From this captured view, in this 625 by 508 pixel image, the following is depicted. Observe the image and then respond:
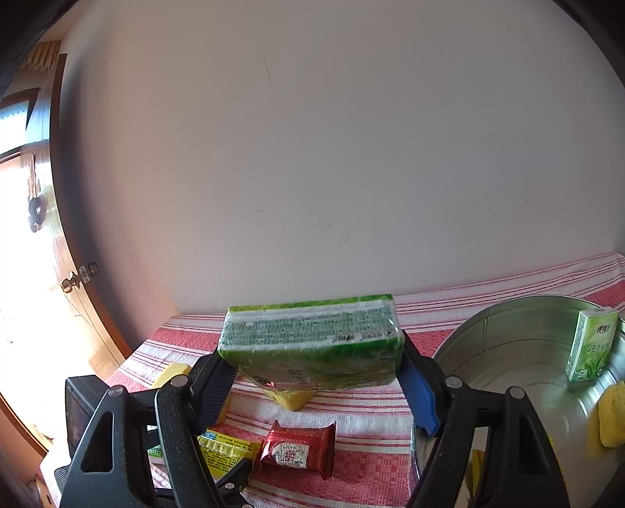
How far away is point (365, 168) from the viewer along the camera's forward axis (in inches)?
12.87

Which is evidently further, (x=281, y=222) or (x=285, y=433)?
(x=281, y=222)

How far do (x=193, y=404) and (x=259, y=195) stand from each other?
36.7 cm

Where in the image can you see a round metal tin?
(520, 352)

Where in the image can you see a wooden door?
[74,289]

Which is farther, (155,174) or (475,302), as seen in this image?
(155,174)

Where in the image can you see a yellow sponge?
(611,414)

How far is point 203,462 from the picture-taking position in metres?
0.04

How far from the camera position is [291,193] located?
1.220 ft

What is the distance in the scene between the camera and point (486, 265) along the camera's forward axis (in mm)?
336

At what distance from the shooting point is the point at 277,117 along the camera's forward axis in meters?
0.32

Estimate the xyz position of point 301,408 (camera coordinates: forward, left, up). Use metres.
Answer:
(0.236, 0.013, -0.155)

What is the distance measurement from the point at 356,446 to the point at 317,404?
7.2cm

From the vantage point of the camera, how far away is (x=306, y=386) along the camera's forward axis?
0.351 ft

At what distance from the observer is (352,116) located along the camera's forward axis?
0.971 ft

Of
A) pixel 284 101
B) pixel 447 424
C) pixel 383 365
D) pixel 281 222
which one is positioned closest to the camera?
pixel 447 424

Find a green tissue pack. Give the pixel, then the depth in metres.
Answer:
(313, 340), 0.086 metres

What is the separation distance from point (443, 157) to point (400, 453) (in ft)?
1.21

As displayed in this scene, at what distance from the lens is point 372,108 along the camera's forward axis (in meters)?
0.28

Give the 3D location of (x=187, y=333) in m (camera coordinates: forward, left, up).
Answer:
(0.461, 0.273, -0.139)

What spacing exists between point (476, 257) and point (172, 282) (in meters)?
0.67
